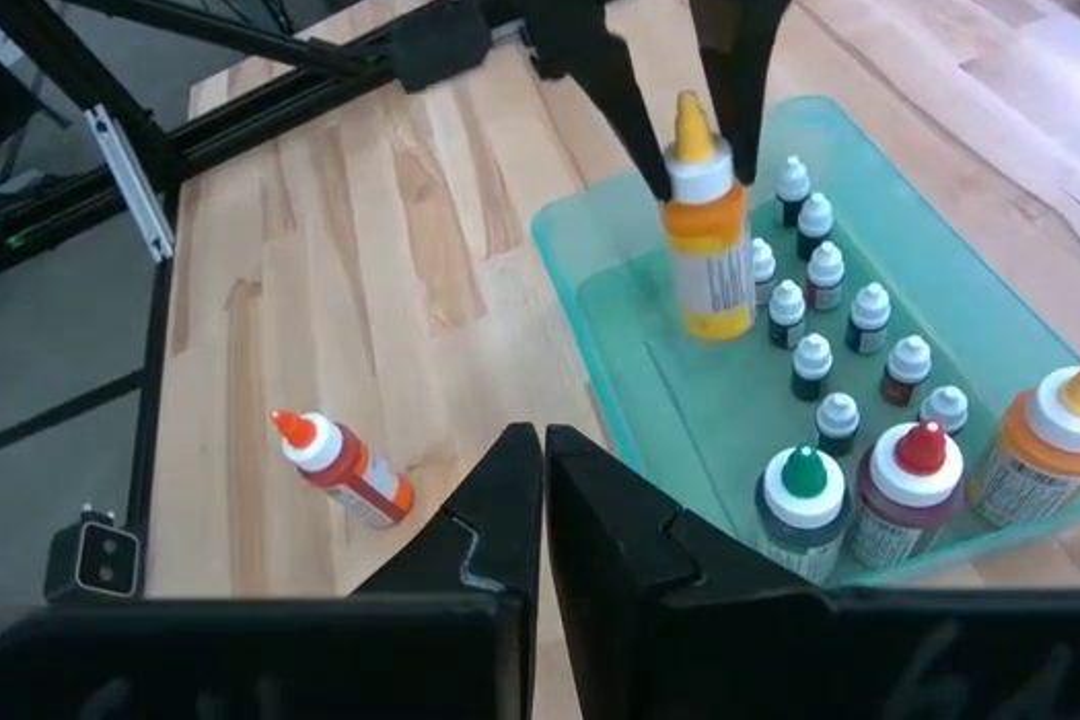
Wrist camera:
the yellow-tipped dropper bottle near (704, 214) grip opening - 3.2 centimetres
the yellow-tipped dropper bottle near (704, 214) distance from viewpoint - 26.2 centimetres
